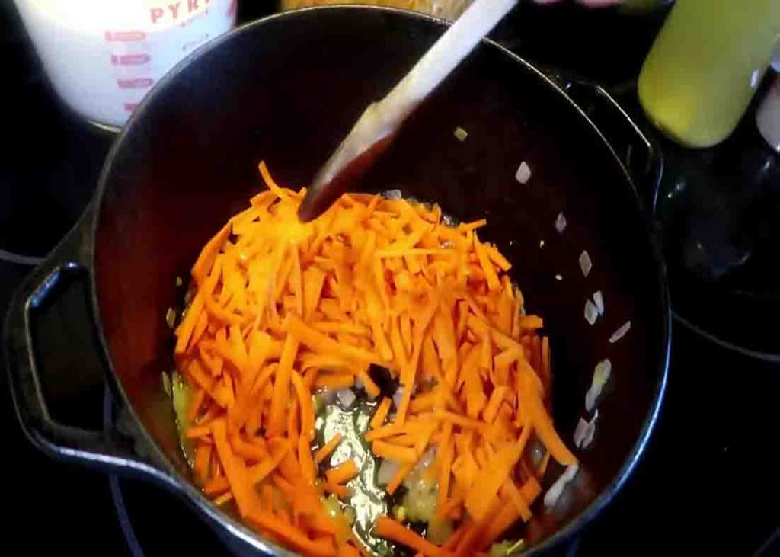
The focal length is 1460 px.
Give an estimate of the distance between the pot rim seen at (x=190, y=487) and the shredded carrot seen at (x=404, y=536).
Options: 7 centimeters | 23 centimeters | 13 centimeters
Answer:
13 centimeters
how wide the pile of shredded carrot seen at (x=334, y=340) is?
Options: 17 centimeters | 53 centimeters | 93 centimeters | 30 centimeters
Answer:
17 centimeters
What distance is there between the pile of shredded carrot seen at (x=334, y=340) and the chopped onion piece seen at (x=597, y=383)?
Options: 12 centimeters | 25 centimeters | 52 centimeters | 6 centimeters
Answer:
12 centimeters
